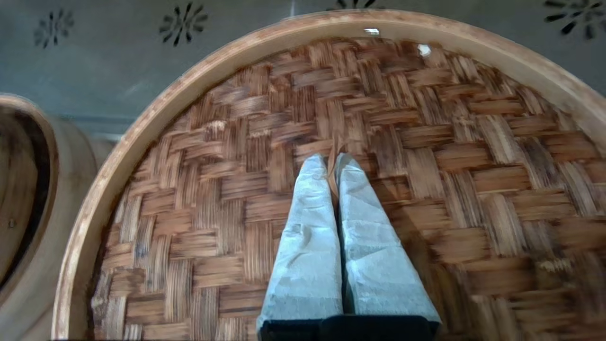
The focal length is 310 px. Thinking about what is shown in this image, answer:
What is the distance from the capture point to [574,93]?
0.420 feet

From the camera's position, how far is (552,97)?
13.5 cm
